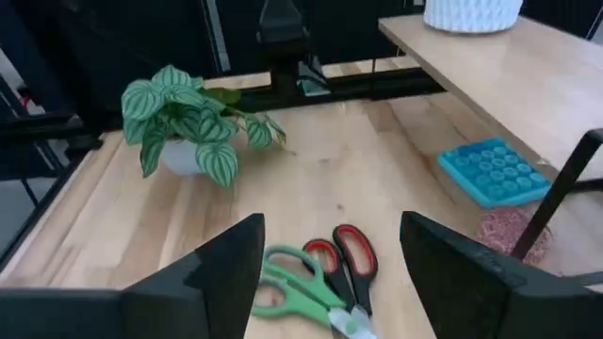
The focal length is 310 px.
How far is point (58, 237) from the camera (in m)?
0.383
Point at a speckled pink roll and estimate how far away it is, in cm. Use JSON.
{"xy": [505, 220], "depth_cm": 29.9}
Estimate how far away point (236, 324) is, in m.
0.076
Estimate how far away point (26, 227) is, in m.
0.401
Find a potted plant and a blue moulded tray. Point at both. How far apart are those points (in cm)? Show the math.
Potted plant: pixel (183, 119), depth ≈ 38.3 cm
Blue moulded tray: pixel (486, 168), depth ≈ 38.4 cm
Gap in the image plane ≈ 38.8 cm
Depth gap = 38.4 - 38.3 = 0.1 cm
Total distance = sqrt(gap in the image plane^2 + depth gap^2) = sqrt(38.8^2 + 0.1^2) = 38.8 cm
